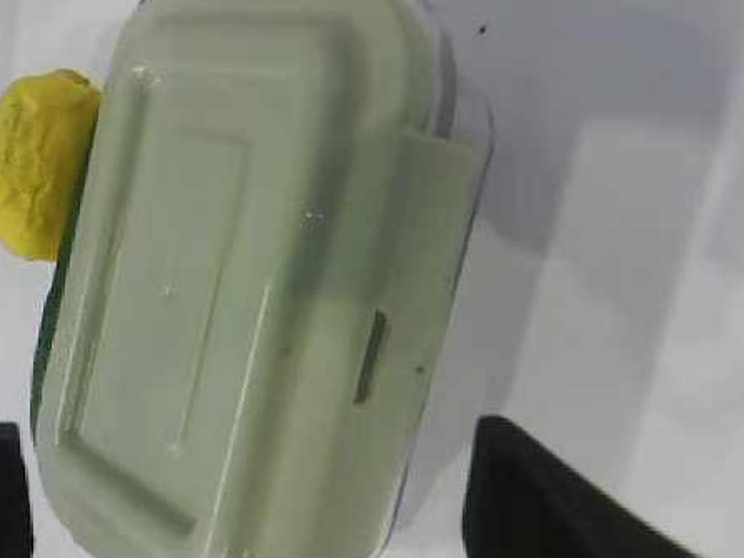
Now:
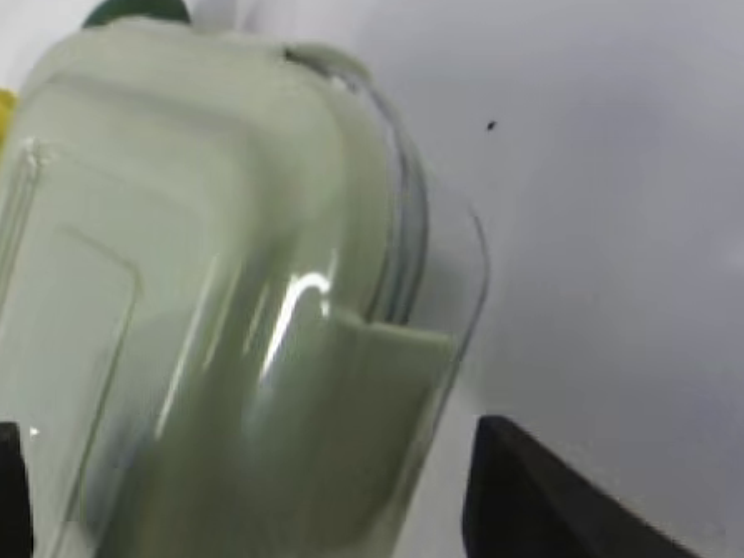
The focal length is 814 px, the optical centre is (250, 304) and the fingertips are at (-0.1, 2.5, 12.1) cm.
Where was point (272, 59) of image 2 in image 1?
out of view
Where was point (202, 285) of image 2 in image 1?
[301, 141]
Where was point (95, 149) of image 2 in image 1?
[201, 59]
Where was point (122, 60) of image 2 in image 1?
out of view
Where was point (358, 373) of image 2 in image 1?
[419, 171]
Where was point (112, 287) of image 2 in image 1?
[224, 162]
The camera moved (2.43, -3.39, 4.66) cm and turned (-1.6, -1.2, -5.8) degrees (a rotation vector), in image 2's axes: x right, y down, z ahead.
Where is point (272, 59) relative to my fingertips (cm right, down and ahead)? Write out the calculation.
Same point in image 1: out of view, so can't triangulate
Estimated depth ≈ 11.6 cm
Right of the camera = (x − centre x) × depth ÷ focal length = (272 − 250) × 11.6 ÷ 814 = 0.3 cm
Down from the camera = (y − centre y) × depth ÷ focal length = (59 − 304) × 11.6 ÷ 814 = -3.5 cm
Offset = (right, down, depth) − fingertips = (0.3, -3.5, 11.6) − (-0.1, 2.5, 12.1) = (0.4, -6.0, -0.5) cm
Between the fingers? no
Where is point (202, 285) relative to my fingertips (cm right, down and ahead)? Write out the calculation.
Same point in image 1: (301, 141)
Lens distortion: small
With the camera's turn undone = (301, 141) rotated by (1.6, 1.2, 5.8) degrees = (336, 124)
Disparity in y = 124 − 285 = -161 px
Pixels from centre = 124 − 304 = -180 px
Depth = (focal length × move down − pixels from centre × move ahead) ÷ disparity = (814 × (-3.39) − (-180) × 4.66) ÷ (-161) = (-2759.46 − (-838.8)) ÷ (-161) = -1920.66 ÷ (-161) = 11.9 cm
Right of the camera = (x − centre x) × depth ÷ focal length = (202 − 250) × 11.9 ÷ 814 = -0.7 cm
Down from the camera = (y − centre y) × depth ÷ focal length = (285 − 304) × 11.9 ÷ 814 = -0.3 cm
Offset = (right, down, depth) − fingertips = (-0.7, -0.3, 11.9) − (-0.1, 2.5, 12.1) = (-0.6, -2.8, -0.2) cm
Between the fingers? no
